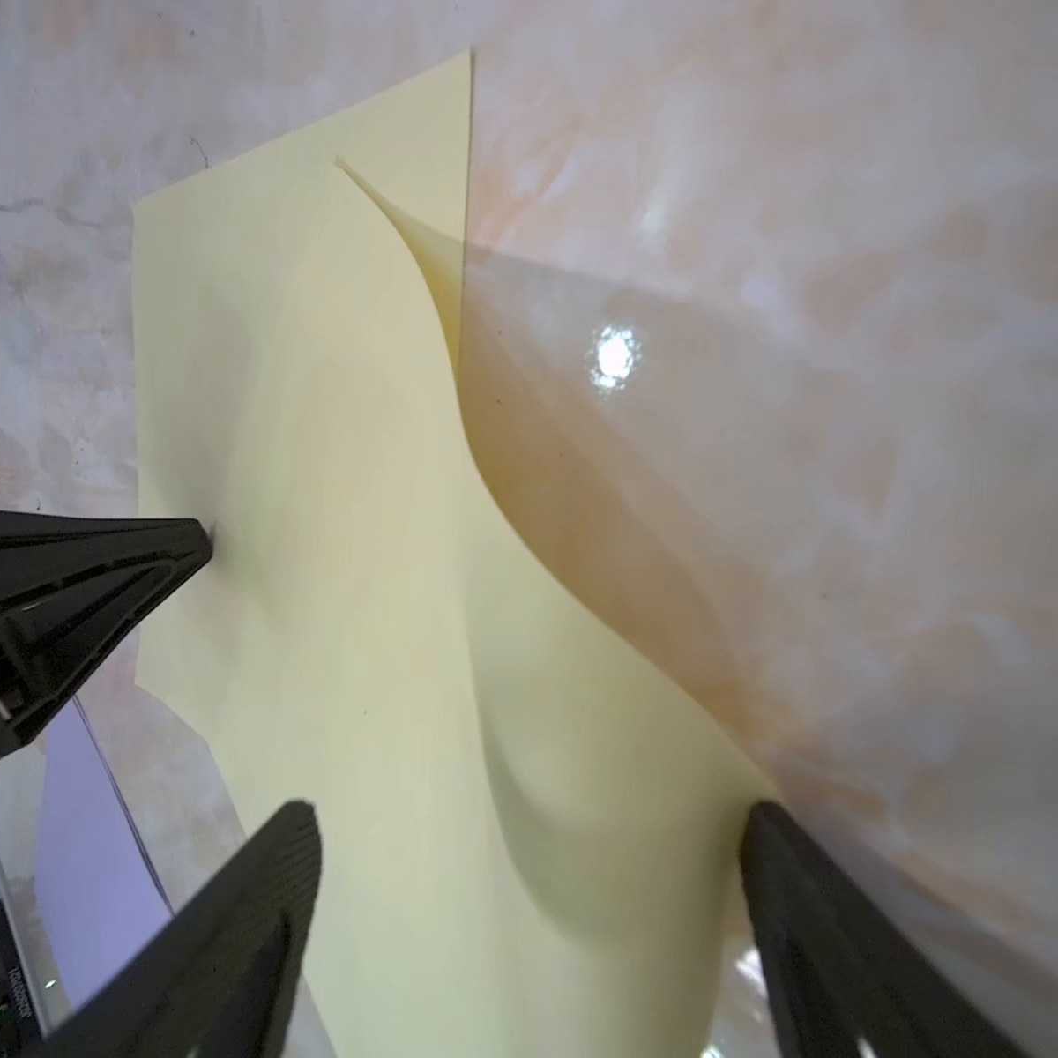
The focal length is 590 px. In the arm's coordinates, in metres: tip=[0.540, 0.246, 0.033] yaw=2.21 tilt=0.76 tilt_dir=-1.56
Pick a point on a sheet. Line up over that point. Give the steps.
Sheet: at (389, 674)
Where the gripper would land: (610, 790)
Error right in the picture ≈ -0.063 m
Error up in the picture ≈ 0.009 m
Picture right, in the arm's axes = (cos(yaw), sin(yaw)) = (cos(2.21), sin(2.21)) = (-0.597, 0.803)
Picture up, in the arm's axes = (-sin(yaw), cos(yaw)) = (-0.803, -0.597)
Move = error right · picture right + error up · picture up = -0.063 · (-0.597, 0.803) + 0.009 · (-0.803, -0.597) = (0.030, -0.056) m
Target = tip + move = (0.540, 0.246) + (0.030, -0.056) = (0.570, 0.190) m
Distance to move = √(0.030² + (-0.056)²) = 0.064 m
Lined up before the move (within 0.02 m)? 0.064 ≥ 0.02, so no
